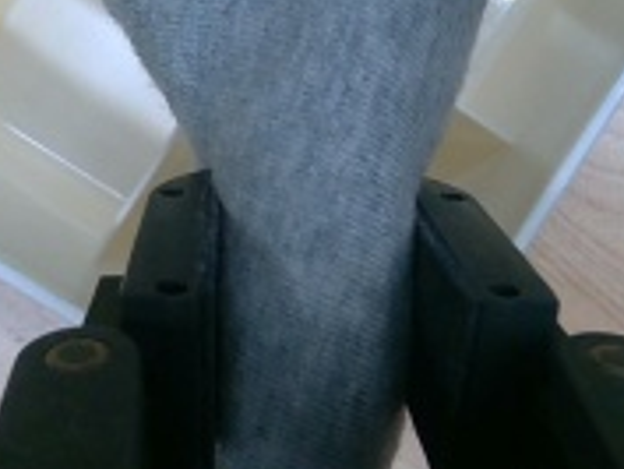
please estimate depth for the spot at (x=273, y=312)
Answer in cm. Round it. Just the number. 9
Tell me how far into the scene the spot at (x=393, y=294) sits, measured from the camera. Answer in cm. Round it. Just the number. 9
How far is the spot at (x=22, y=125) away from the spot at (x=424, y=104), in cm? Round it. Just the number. 13
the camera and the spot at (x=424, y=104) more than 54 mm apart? yes
